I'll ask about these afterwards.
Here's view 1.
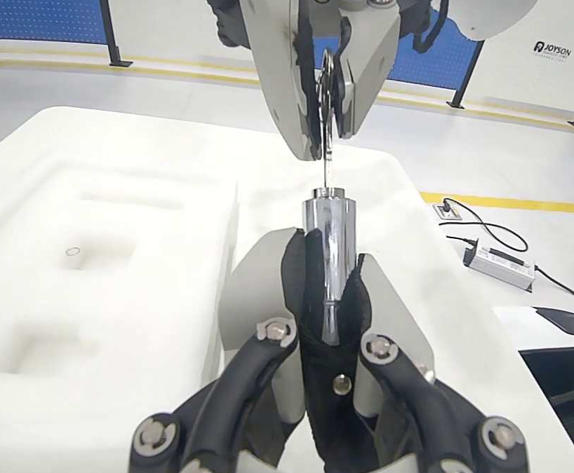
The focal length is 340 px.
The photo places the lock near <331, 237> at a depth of 11 cm.
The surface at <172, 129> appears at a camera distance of 57 cm.
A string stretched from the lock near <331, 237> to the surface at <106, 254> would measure 24 cm.
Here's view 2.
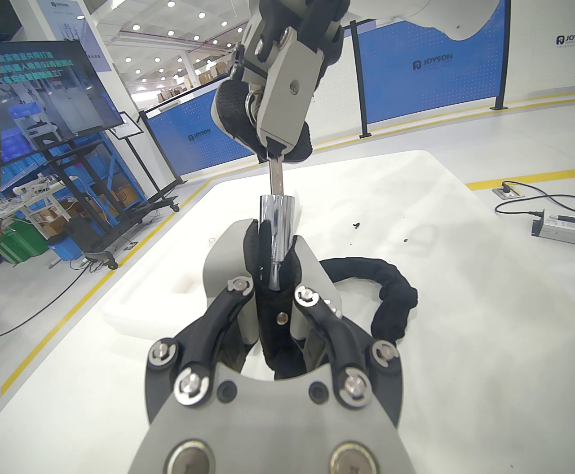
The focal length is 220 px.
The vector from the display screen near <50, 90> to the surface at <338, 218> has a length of 257 cm.
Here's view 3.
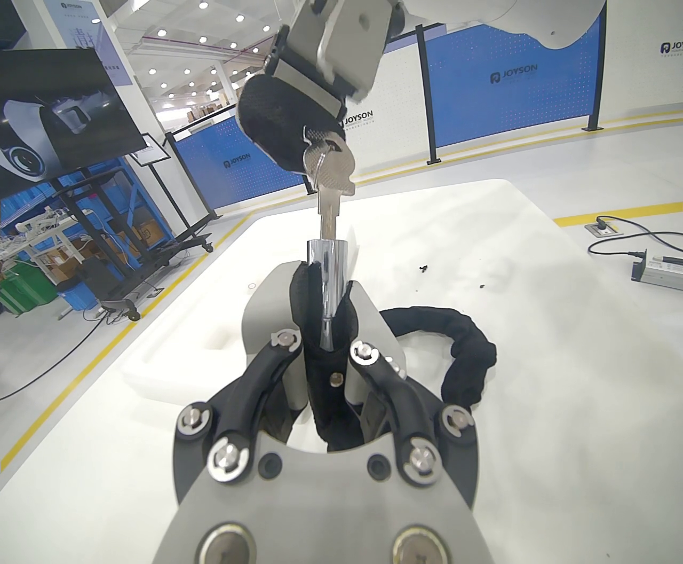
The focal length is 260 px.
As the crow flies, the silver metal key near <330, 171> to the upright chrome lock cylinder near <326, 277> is 5 cm.
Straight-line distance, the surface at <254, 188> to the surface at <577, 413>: 363 cm.
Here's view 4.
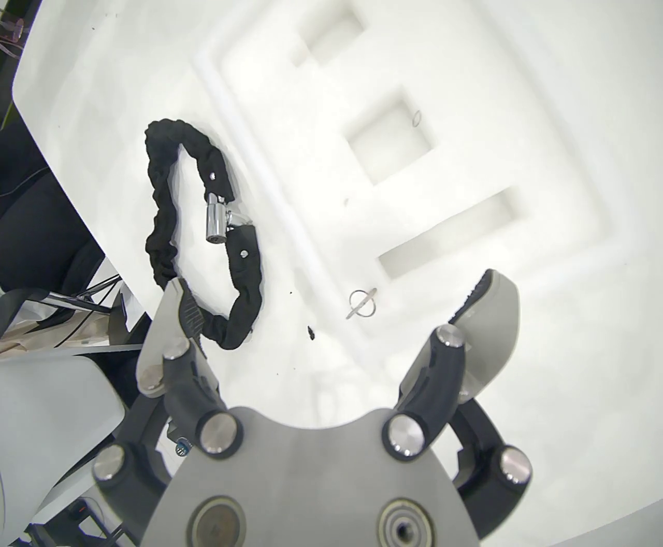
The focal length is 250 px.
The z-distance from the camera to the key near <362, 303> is 24 cm.
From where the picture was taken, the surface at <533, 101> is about 14 cm away.
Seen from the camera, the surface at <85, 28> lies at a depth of 29 cm.
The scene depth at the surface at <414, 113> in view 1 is 274 cm.
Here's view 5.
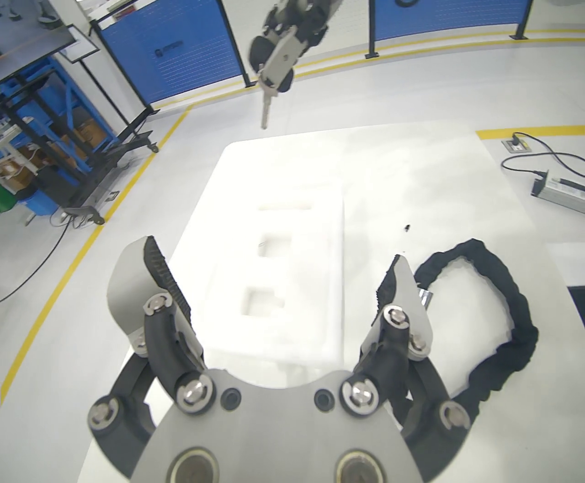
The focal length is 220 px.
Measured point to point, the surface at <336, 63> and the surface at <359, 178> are 275 cm apart.
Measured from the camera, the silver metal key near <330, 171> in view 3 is 12 cm away.
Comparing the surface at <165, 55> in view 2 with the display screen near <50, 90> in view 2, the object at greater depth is the surface at <165, 55> in view 2.
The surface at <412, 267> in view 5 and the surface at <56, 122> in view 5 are 278 cm apart.
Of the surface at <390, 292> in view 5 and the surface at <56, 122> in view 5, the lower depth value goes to the surface at <390, 292> in view 5.
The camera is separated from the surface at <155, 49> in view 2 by 394 cm.
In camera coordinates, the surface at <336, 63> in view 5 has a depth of 236 cm.
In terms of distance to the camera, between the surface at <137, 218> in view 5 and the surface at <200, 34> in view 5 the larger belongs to the surface at <200, 34> in view 5.
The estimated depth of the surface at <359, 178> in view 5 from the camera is 43 cm.
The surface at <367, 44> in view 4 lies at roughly 17 cm from the camera.
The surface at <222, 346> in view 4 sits 27 cm from the camera.
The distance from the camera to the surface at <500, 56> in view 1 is 280 cm.
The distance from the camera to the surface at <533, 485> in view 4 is 20 cm.
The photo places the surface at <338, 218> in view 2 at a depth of 37 cm.
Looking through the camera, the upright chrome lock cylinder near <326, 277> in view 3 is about 11 cm away.
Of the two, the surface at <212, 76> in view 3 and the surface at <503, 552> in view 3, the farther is the surface at <212, 76> in view 3.
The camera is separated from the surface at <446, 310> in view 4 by 18 cm.
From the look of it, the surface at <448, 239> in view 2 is 26 cm from the camera.
